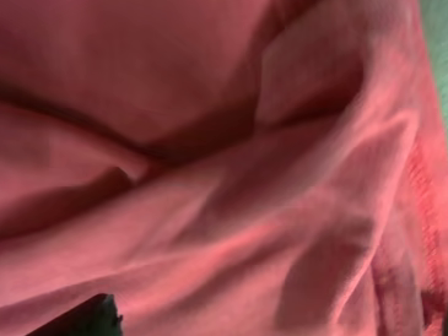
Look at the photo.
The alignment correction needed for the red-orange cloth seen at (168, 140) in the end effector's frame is 3.9 cm left and 2.4 cm up.
